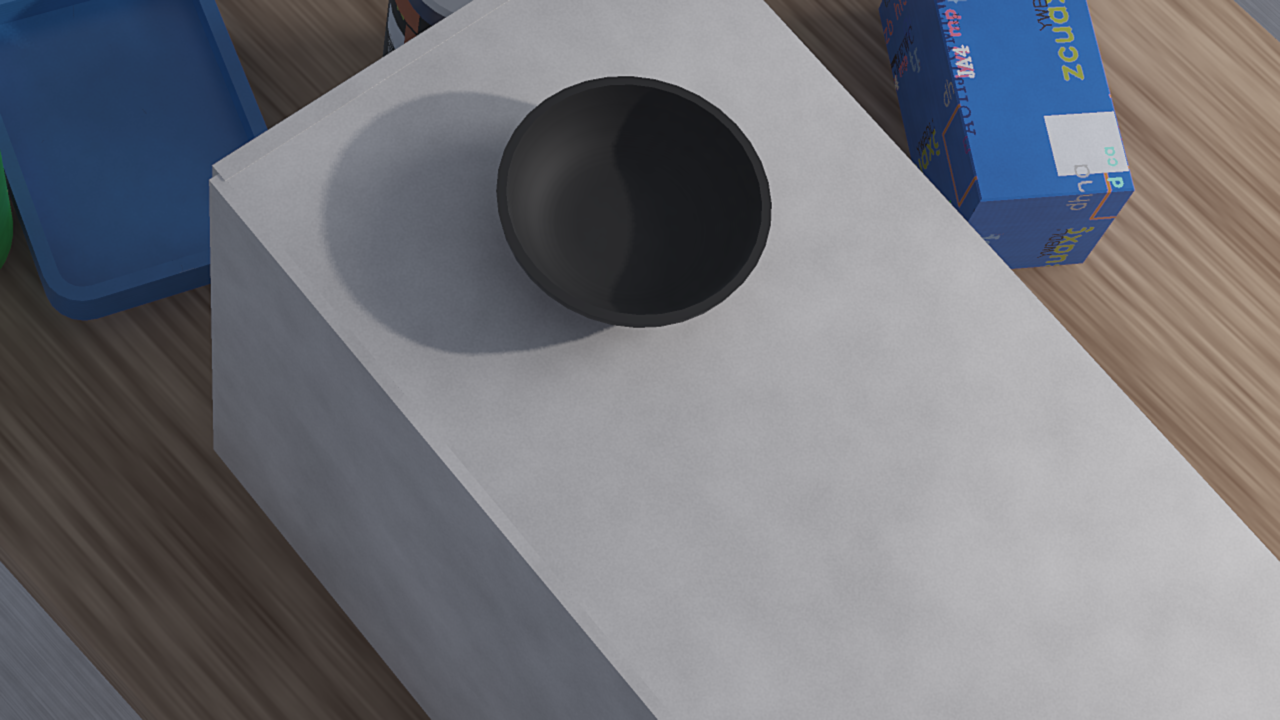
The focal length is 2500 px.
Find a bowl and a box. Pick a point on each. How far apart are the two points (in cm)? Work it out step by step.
Bowl: pixel (633, 201), depth ≈ 76.0 cm
Box: pixel (1011, 120), depth ≈ 97.7 cm
Difference across the image ≈ 15.4 cm
Depth difference = 97.7 - 76.0 = 21.7 cm
Total distance = √(difference across the image² + depth difference²) = √(15.4² + 21.7²) = 26.6 cm
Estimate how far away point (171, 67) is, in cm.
100.4
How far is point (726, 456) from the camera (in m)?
0.74
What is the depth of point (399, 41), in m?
0.95
